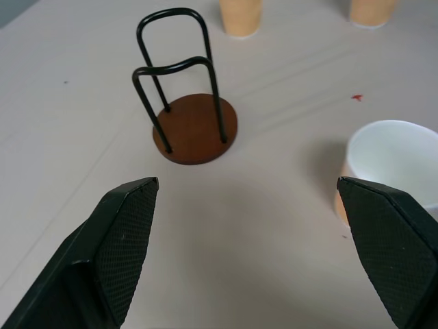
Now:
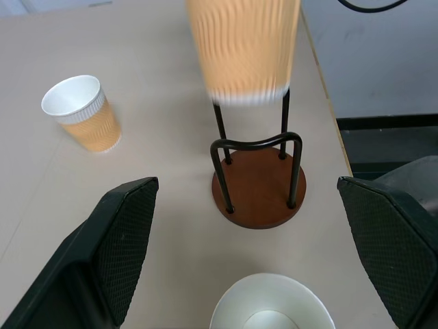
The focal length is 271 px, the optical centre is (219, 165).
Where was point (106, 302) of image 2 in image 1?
on the gripper
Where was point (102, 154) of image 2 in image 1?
[237, 40]
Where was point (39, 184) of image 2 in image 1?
[179, 50]
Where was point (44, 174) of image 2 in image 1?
[185, 44]
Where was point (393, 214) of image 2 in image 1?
on the gripper
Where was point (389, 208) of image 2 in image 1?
on the gripper
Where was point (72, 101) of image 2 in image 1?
out of view
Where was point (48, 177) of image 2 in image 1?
[187, 46]
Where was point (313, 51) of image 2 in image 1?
out of view
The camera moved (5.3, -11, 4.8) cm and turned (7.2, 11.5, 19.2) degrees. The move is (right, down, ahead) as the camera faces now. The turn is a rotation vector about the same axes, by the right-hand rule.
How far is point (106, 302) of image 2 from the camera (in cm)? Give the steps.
Same point in image 1: it moves with the camera, so can't triangulate
Estimated depth ≈ 6.3 cm
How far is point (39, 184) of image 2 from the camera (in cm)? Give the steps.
Same point in image 1: (179, 50)
Lens distortion: small
Corrected for the turn = (179, 50) rotated by (-7.2, -11.5, -19.2) degrees = (93, 111)
Shift in y = 111 − 184 = -73 px
Pixels from centre = 111 − 165 = -54 px
Depth = (focal length × move down − pixels from centre × move ahead) / shift = (271 × (-11) − (-54) × 4.8) / (-73) = (-2981 − (-259.2)) / (-73) = -2721.8 / (-73) = 37.3 cm
